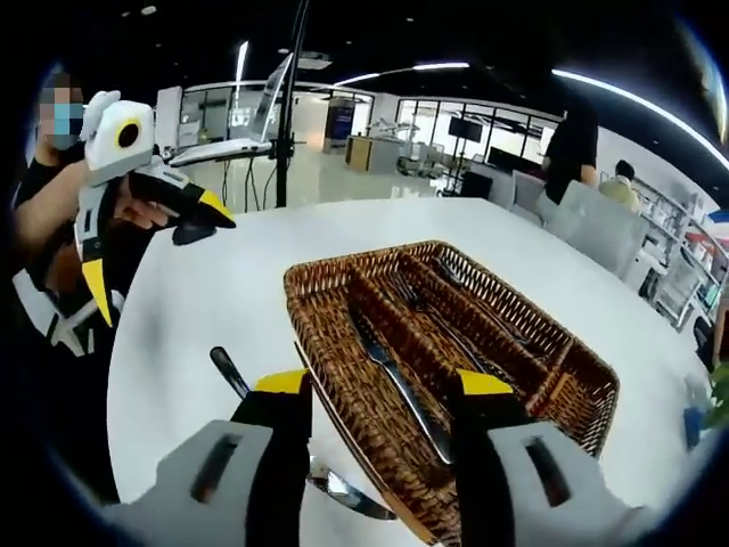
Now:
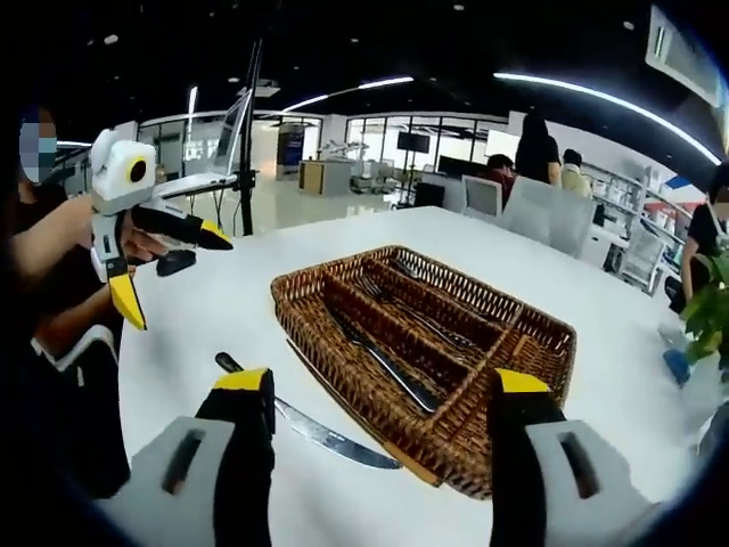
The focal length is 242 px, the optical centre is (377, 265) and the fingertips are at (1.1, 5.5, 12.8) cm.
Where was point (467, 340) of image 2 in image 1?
[504, 371]
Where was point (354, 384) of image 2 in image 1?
[363, 415]
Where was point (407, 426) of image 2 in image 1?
[414, 476]
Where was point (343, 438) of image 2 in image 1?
[341, 480]
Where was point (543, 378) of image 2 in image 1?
[574, 430]
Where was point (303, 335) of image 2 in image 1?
[310, 345]
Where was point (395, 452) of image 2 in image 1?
[395, 505]
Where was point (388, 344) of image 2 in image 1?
[414, 369]
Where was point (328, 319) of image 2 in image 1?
[348, 324]
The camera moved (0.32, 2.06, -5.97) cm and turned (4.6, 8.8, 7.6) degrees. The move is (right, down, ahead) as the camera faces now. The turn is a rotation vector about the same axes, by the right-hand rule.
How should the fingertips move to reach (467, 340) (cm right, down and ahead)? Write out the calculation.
Same point in image 1: (504, 371)
Lens distortion: too large to triangulate
Depth ≈ 28.7 cm
Right of the camera ≈ 11.6 cm
Down from the camera ≈ 9.7 cm
From the fingertips = (right, down, depth) - fingertips = (11.6, 9.7, 28.7) - (1.1, 5.5, 12.8) = (10.5, 4.2, 15.9) cm
Would closing now pinch that exact spot? no
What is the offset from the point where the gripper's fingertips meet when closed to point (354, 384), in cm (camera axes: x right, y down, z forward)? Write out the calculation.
Same point in image 1: (363, 415)
Lens distortion: too large to triangulate
Depth ≈ 18.4 cm
Right of the camera ≈ -1.9 cm
Down from the camera ≈ 10.0 cm
From the fingertips = (right, down, depth) - fingertips = (-1.9, 10.0, 18.4) - (1.1, 5.5, 12.8) = (-3.0, 4.5, 5.6) cm
Would closing now pinch that exact spot? no
